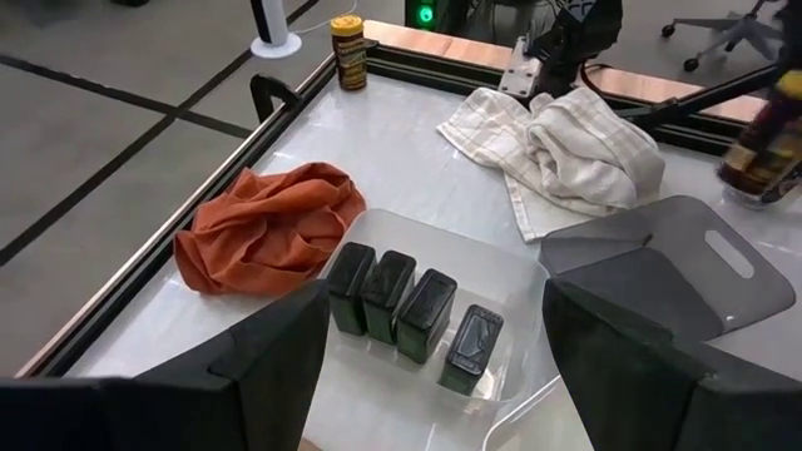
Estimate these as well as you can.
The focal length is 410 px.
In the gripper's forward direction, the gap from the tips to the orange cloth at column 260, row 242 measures 0.309 m.
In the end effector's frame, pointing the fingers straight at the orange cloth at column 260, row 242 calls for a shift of 0.166 m to the left and 0.107 m down.
